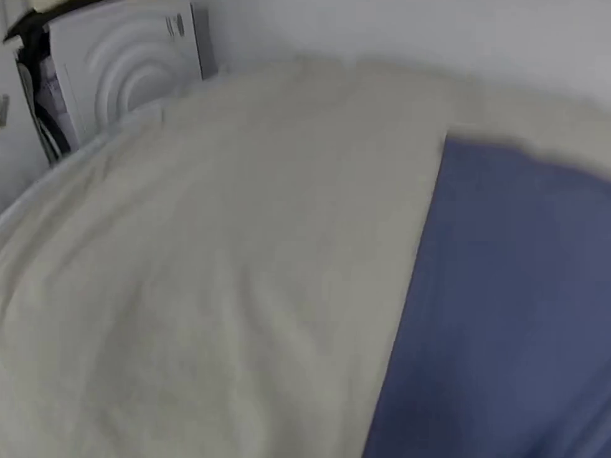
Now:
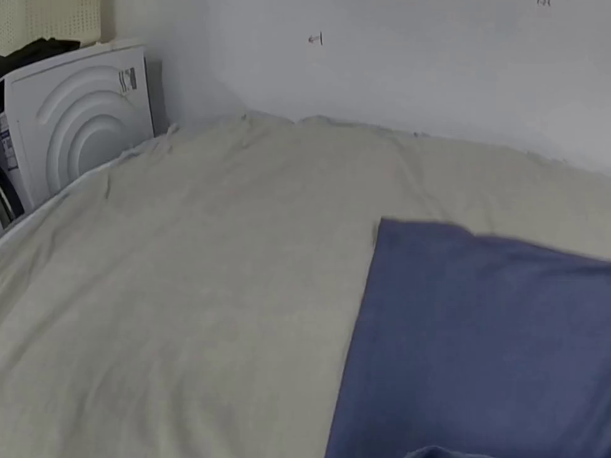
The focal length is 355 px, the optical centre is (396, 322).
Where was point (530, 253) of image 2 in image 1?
[590, 180]
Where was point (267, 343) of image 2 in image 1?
[337, 233]
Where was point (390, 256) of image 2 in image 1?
[456, 169]
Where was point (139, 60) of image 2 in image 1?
[185, 7]
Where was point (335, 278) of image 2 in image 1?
[402, 183]
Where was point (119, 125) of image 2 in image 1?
[167, 69]
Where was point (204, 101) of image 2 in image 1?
[253, 45]
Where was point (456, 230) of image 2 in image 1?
[519, 151]
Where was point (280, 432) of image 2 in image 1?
[351, 309]
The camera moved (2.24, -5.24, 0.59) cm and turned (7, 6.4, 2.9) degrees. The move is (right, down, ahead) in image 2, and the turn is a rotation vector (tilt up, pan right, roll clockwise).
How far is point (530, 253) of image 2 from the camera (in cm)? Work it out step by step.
Match in image 1: (590, 180)
Lens distortion: too large to triangulate
Depth by eye: about 41.5 cm
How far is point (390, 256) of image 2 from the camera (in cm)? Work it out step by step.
Match in image 1: (456, 169)
Lens distortion: too large to triangulate
Depth by eye: about 38.0 cm
